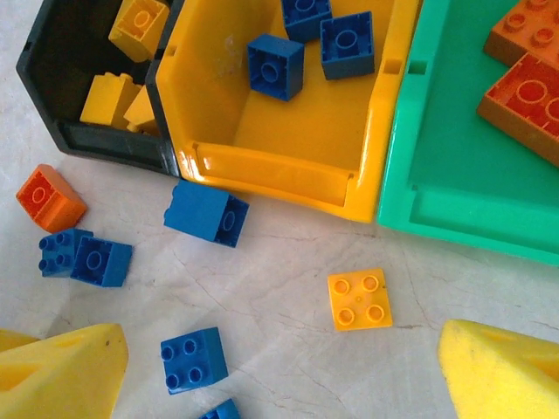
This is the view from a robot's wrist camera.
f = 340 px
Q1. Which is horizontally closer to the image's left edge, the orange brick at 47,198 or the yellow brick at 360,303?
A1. the orange brick

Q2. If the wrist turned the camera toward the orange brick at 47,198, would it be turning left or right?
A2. left

